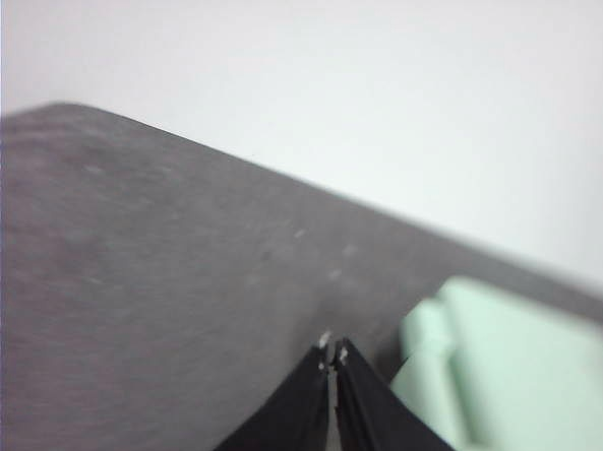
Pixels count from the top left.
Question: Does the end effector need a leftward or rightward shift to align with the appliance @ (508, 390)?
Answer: right

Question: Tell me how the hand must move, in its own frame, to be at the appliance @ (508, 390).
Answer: 3.7 inches to the right, 3.7 inches down and 4.1 inches forward

